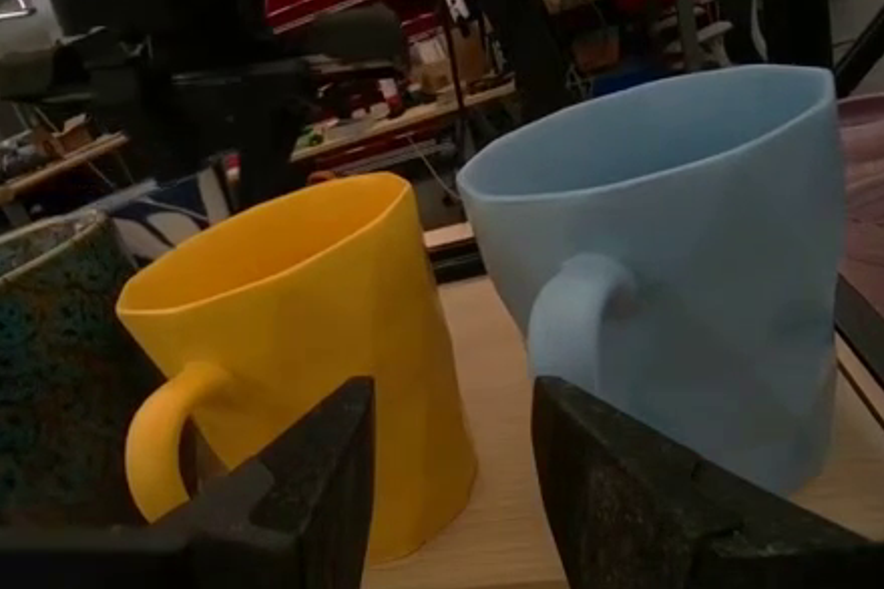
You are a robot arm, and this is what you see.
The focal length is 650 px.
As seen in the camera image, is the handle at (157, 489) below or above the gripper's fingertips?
below
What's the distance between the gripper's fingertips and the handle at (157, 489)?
7.9 cm
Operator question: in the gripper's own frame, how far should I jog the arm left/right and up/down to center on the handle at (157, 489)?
6.6 cm left / 3.5 cm down
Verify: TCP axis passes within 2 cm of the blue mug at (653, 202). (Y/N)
N
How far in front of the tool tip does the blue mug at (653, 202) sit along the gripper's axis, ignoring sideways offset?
3.1 cm
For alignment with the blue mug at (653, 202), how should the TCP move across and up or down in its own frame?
3.9 cm right / 2.9 cm up
